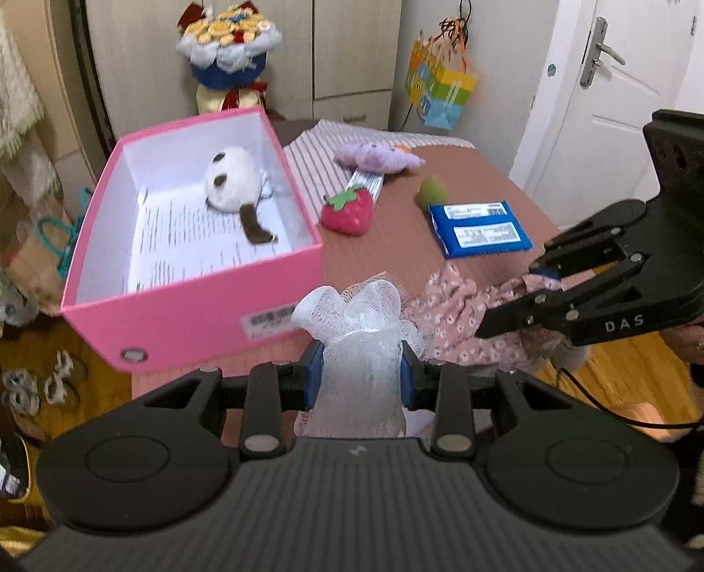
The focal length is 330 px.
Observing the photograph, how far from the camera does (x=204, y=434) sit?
5.8cm

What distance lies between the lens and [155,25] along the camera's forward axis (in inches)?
24.12

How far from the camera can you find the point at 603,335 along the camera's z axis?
0.13m

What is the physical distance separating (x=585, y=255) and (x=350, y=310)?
17.1cm

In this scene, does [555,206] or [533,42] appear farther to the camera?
[555,206]

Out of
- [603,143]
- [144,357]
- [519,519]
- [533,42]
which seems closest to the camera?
[519,519]

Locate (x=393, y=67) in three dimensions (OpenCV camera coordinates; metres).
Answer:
(0.153, -0.811, 1.126)

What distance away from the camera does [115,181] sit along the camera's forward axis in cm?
31.2

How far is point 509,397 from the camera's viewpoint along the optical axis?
3.06 inches

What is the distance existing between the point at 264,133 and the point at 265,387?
1.235ft

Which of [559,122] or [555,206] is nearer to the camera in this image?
[559,122]

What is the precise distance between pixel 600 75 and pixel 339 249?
943 millimetres

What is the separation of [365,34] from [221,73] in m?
0.61

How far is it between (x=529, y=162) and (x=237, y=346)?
897 millimetres

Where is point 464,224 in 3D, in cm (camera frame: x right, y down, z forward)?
(13.9, -6.0, 40.0)

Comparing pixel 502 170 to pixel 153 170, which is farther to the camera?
pixel 502 170

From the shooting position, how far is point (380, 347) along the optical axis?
0.14 metres

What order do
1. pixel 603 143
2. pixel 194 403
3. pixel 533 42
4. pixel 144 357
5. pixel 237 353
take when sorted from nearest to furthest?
pixel 194 403
pixel 144 357
pixel 237 353
pixel 533 42
pixel 603 143

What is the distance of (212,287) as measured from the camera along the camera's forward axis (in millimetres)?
206

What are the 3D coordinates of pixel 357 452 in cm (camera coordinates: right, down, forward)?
(0.0, 3.6, 5.8)

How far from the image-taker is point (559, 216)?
1075 millimetres

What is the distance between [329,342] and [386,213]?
31.3 cm

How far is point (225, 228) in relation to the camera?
38.5cm
